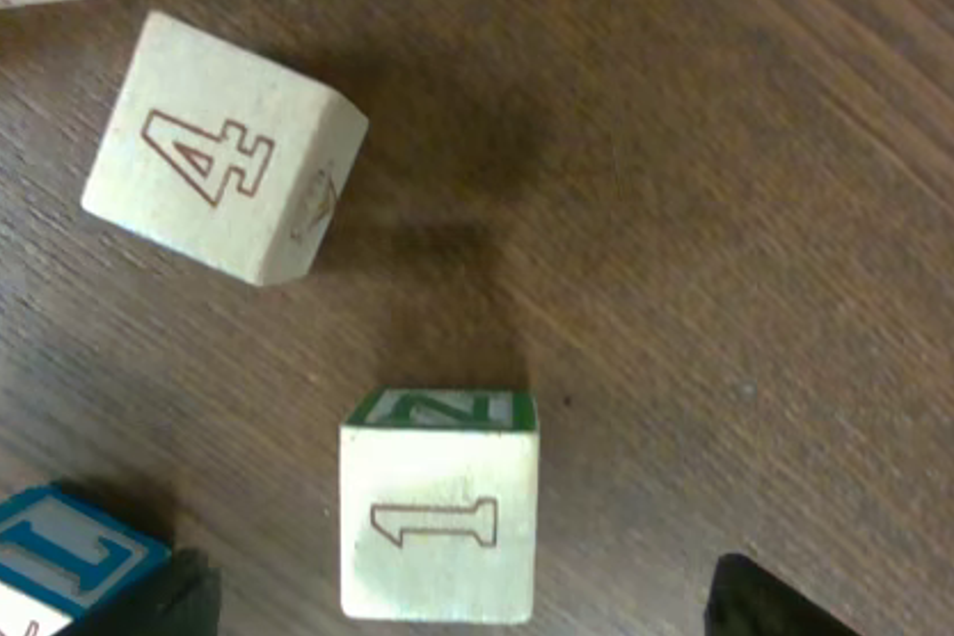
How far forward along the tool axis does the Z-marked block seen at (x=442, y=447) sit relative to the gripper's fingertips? About 0.8 in
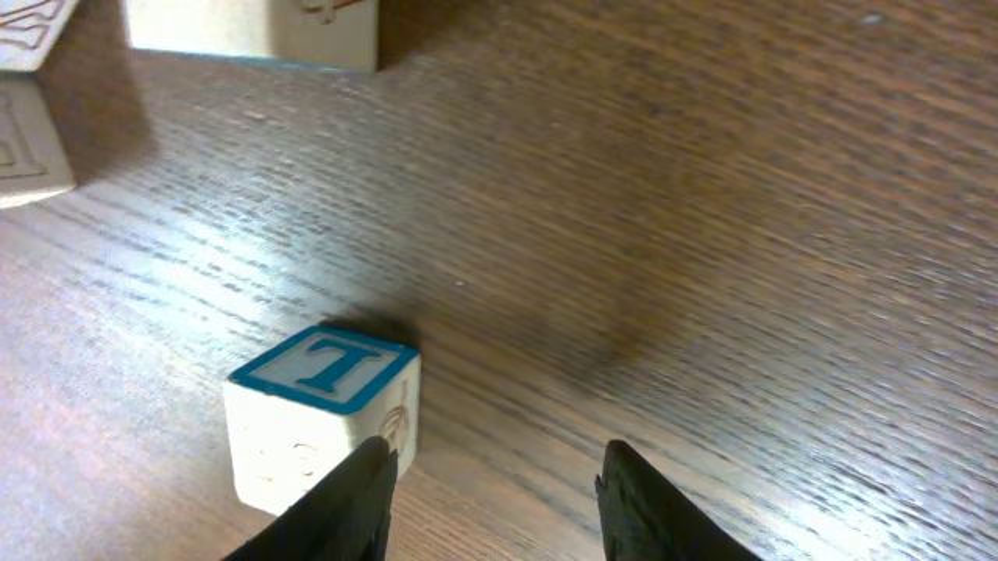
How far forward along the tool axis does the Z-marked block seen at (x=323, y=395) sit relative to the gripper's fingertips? About 0.3 in
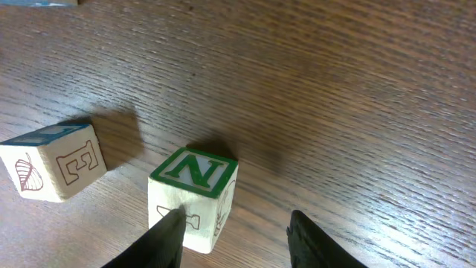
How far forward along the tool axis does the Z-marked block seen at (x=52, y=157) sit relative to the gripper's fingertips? About 0.9 in
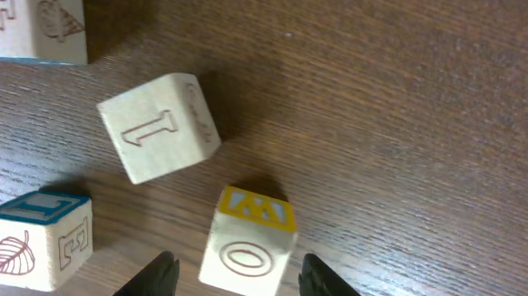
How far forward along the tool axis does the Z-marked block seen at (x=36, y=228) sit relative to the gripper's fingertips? About 0.7 in
